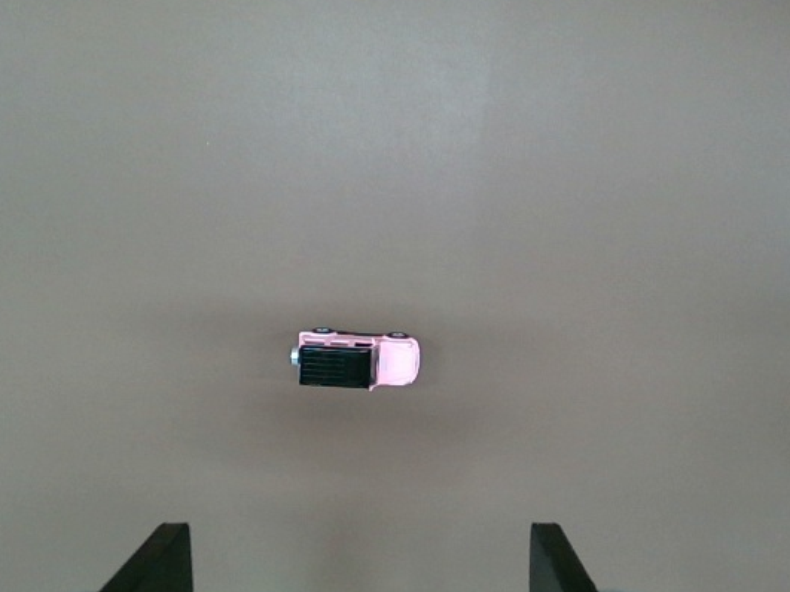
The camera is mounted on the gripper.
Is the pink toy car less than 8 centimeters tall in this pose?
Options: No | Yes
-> Yes
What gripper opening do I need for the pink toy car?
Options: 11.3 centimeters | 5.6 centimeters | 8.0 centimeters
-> 5.6 centimeters
